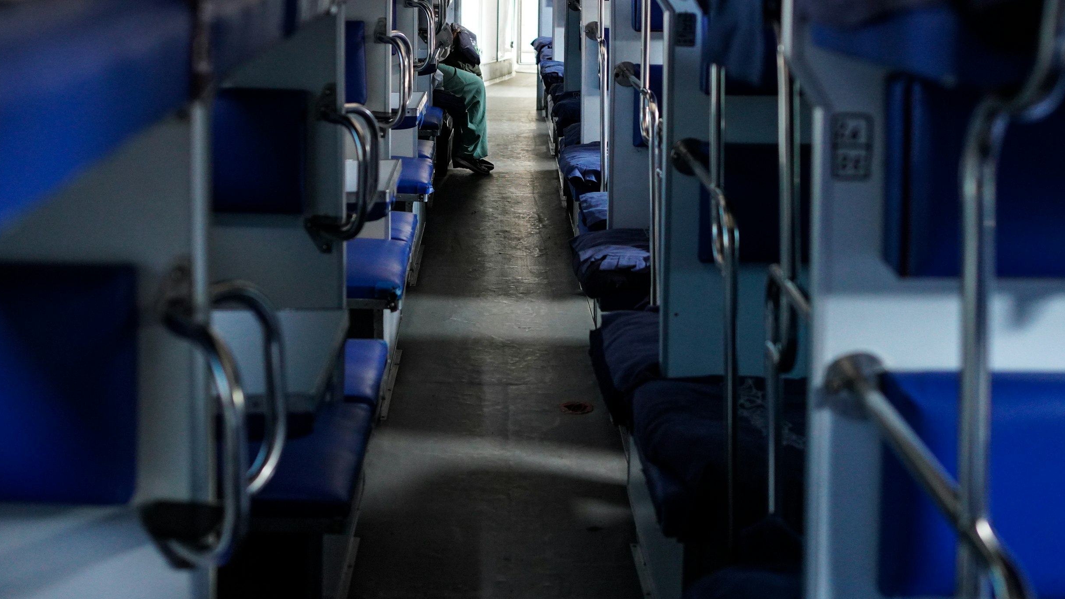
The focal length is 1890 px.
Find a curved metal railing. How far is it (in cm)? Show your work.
Position in the image: (269, 376)
Endpoints: (249, 282), (273, 477)
Size in the image = √((273 − 249)² + (477 − 282)²) = 196 px
Physical size ≈ 28.6 cm
Distance from the camera = focal length × physical size ÷ size in the image = 1890 × 28.6 ÷ 196 = 275.8 cm
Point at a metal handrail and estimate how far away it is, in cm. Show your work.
Position in the image: (731, 301)
Endpoints: (687, 140), (731, 549)
Size in the image = √((731 − 687)² + (549 − 140)²) = 411 px
Physical size ≈ 85.3 cm
Distance from the camera = focal length × physical size ÷ size in the image = 1890 × 85.3 ÷ 411 = 392.3 cm
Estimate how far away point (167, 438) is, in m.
2.730
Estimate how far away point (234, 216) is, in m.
4.183
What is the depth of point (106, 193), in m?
2.672
